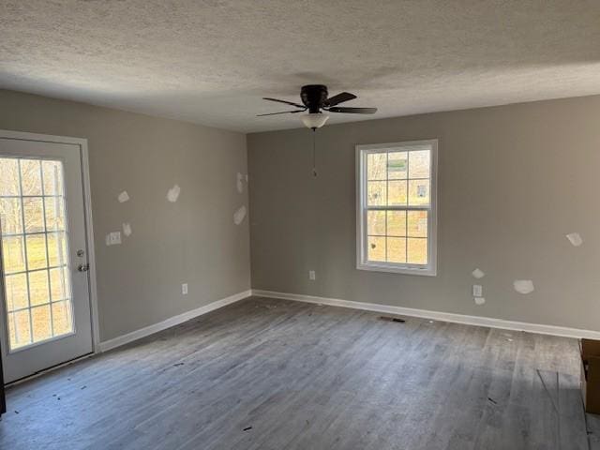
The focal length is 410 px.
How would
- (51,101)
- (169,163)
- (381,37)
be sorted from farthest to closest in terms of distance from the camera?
(169,163), (51,101), (381,37)

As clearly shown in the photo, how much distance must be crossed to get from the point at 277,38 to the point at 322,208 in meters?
3.34

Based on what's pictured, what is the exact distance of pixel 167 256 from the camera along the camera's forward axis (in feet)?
15.6

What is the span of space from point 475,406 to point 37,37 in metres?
3.59

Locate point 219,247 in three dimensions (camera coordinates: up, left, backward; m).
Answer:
(-0.30, 1.10, -5.56)

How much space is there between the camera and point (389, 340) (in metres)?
4.19

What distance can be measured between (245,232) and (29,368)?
3159 mm

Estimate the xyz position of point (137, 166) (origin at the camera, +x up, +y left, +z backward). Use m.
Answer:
(0.63, 1.75, -4.37)

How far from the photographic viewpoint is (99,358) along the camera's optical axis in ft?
12.7

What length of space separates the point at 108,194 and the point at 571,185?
464 centimetres

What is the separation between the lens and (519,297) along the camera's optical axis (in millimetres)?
4379

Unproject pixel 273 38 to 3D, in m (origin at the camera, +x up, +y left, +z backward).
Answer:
(1.04, 0.15, -2.27)

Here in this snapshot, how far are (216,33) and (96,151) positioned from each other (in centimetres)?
237

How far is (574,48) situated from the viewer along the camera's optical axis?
2.53m

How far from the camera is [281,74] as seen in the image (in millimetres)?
2967

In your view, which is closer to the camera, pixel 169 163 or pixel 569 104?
pixel 569 104

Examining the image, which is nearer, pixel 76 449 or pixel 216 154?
pixel 76 449

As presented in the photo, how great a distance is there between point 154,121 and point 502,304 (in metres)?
4.35

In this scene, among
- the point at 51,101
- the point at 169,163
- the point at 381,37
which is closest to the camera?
the point at 381,37

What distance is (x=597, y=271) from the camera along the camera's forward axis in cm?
402

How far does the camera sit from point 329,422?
2.74 m

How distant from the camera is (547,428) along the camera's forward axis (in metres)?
2.62

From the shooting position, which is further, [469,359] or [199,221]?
[199,221]
